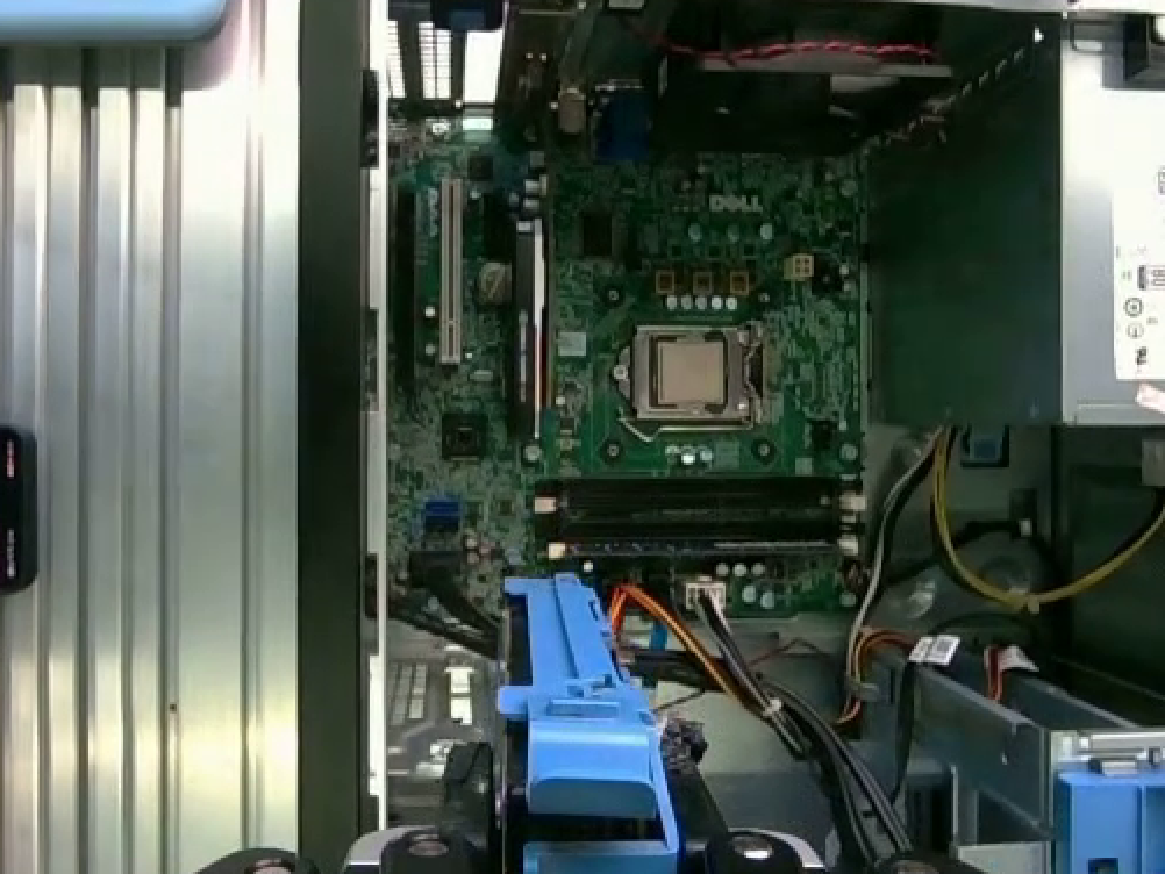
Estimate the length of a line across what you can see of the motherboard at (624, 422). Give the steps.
Actual span ~ 20.1 cm
Opposite edges: (622, 580), (629, 162)
Span in pixels = sqrt((629 - 622)**2 + (580 - 162)**2) = 418 px
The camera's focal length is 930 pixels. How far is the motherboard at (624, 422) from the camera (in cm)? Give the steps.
Depth = focal length * actual span / span in pixels = 930 * 20.1 / 418 = 44.7 cm
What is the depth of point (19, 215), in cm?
44.2
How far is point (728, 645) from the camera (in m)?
0.40
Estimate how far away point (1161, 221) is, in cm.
31.8
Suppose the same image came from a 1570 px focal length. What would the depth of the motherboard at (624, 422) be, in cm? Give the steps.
Depth = focal length * actual span / span in pixels = 1570 * 20.1 / 418 = 75.5 cm
